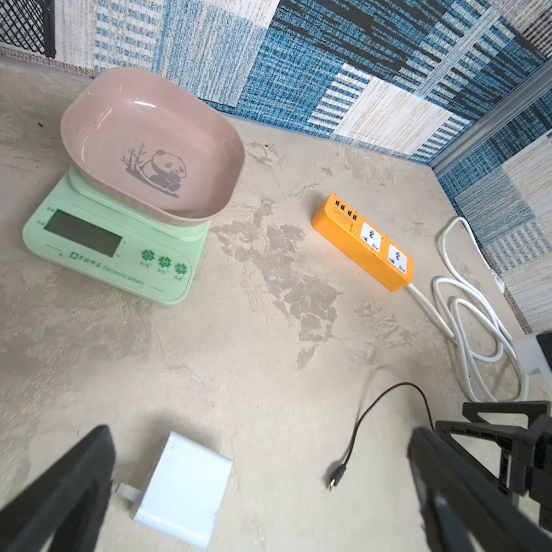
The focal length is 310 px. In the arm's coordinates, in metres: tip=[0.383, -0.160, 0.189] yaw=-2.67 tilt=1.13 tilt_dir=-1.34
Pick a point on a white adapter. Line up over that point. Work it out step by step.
White adapter: pixel (182, 488)
Going straight down, the gripper lands at: (164, 470)
Offset right in the picture: about 0.013 m
Offset up in the picture: about -0.009 m
Picture right, in the arm's axes = (cos(yaw), sin(yaw)) = (cos(-2.67), sin(-2.67)) = (-0.891, -0.454)
Picture up, in the arm's axes = (-sin(yaw), cos(yaw)) = (0.454, -0.891)
Move = offset right * picture right + offset up * picture up = 0.013 * (-0.891, -0.454) + (-0.009) * (0.454, -0.891) = (-0.016, 0.002) m
Target = tip + move = (0.383, -0.160) + (-0.016, 0.002) = (0.367, -0.158) m
Distance to move = sqrt((-0.016)^2 + 0.002^2) = 0.016 m
Lined up already (within 0.02 m)? 0.016 < 0.02, so yes
